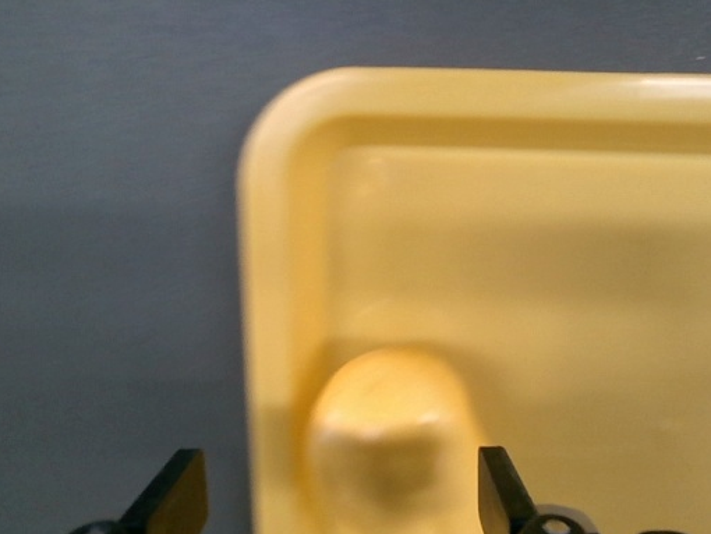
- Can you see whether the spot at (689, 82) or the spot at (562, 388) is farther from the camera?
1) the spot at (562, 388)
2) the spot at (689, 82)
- 1) the spot at (562, 388)
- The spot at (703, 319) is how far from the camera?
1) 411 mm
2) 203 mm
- 2) 203 mm
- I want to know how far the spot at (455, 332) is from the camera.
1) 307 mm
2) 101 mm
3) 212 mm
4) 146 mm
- 3) 212 mm
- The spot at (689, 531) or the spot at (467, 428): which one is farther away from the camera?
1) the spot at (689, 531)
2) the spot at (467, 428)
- 1) the spot at (689, 531)
